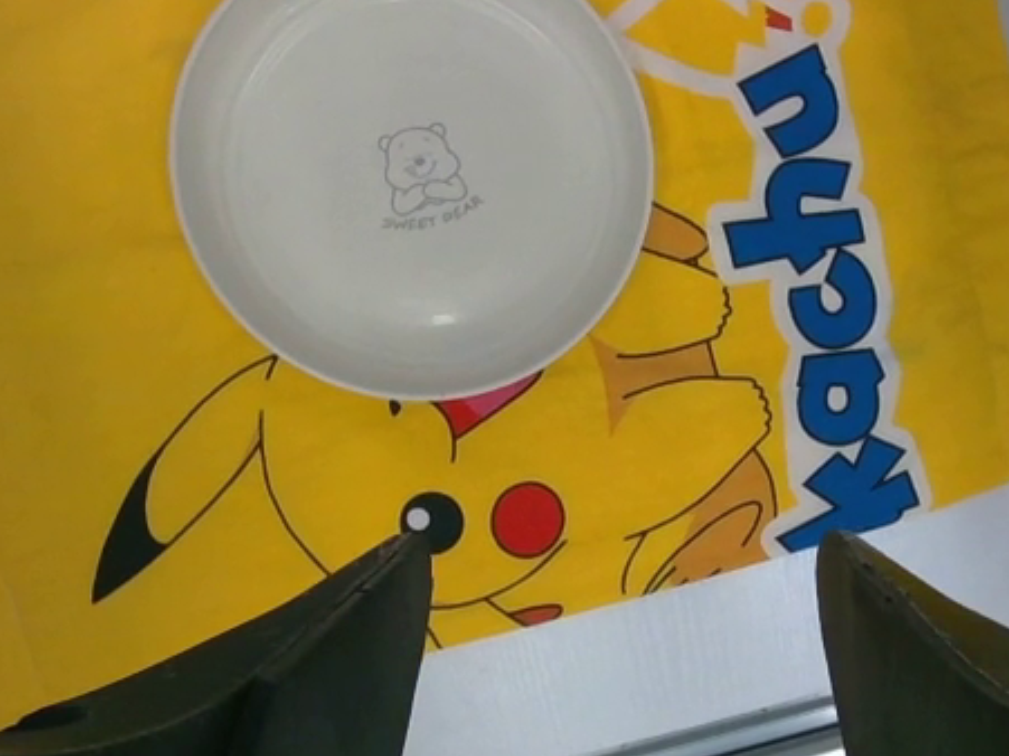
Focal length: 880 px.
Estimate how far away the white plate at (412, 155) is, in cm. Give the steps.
Physical size ≈ 19.8 cm
Edges: (200, 265), (620, 55)
Size in pixels = √((620 − 200)² + (265 − 55)²) = 470 px
Depth = focal length × physical size / size in pixels = 880 × 19.8 / 470 = 37.1 cm
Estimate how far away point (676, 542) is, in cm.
41.5
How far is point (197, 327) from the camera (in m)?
0.38
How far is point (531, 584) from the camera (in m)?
0.41
